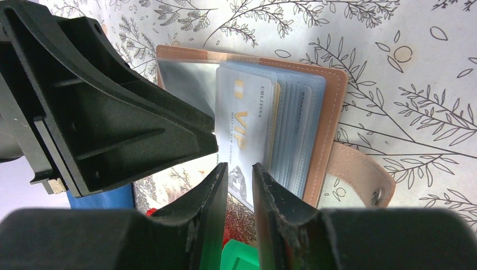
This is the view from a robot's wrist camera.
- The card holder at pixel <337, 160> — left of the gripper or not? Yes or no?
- No.
